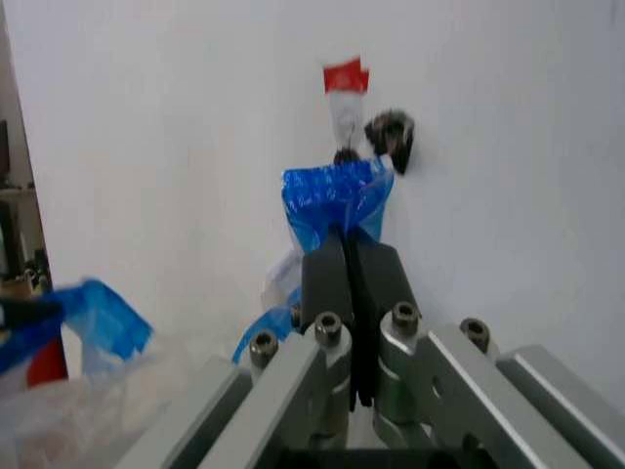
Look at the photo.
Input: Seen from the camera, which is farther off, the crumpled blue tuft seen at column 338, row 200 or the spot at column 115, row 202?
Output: Of the crumpled blue tuft seen at column 338, row 200 and the spot at column 115, row 202, the one with the larger depth is the spot at column 115, row 202.
